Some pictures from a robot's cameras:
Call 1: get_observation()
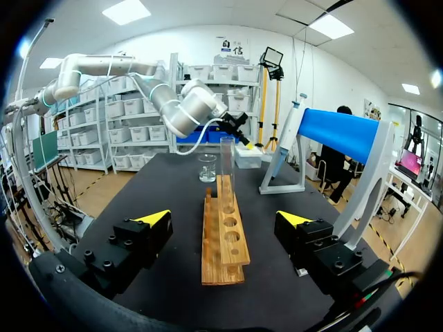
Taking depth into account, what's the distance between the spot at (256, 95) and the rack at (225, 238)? My estimate is 86.5 inches.
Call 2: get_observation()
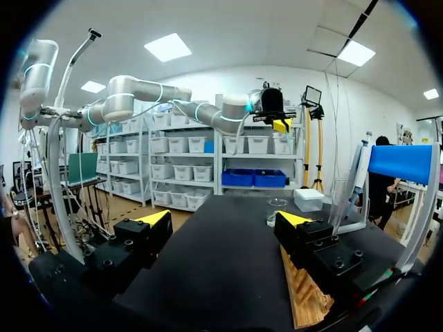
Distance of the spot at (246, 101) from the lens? That's 21.1 inches.
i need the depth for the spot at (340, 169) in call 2 Roughly 81.5 inches from the viewpoint.
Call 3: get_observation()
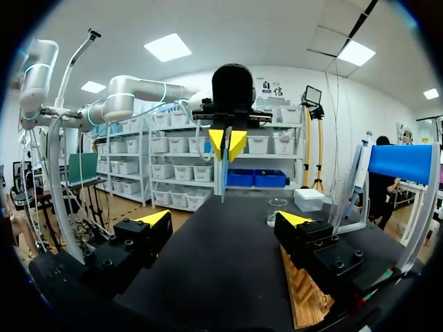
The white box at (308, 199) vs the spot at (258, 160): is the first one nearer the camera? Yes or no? Yes.
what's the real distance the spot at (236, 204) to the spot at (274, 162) Roughly 73.7 inches.
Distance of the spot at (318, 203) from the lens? 19.5 inches, roughly.
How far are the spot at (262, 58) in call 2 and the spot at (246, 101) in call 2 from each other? Roughly 87.3 inches.
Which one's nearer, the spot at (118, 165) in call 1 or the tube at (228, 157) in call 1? The tube at (228, 157) in call 1 is closer.
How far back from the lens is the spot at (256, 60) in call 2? Looks like 80.9 inches.
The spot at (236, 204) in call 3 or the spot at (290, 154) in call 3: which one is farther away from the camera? Farther: the spot at (290, 154) in call 3
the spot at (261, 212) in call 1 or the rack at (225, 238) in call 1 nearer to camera Going with the rack at (225, 238) in call 1.
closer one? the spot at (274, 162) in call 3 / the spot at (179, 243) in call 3 I'd say the spot at (179, 243) in call 3.
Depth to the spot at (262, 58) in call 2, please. Somewhere near 79.3 inches.
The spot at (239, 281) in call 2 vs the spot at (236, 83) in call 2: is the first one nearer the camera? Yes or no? Yes.
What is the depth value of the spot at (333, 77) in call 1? Its depth is about 81.9 inches.
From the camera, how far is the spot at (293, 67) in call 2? Roughly 82.6 inches.
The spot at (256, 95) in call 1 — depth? 79.2 inches.
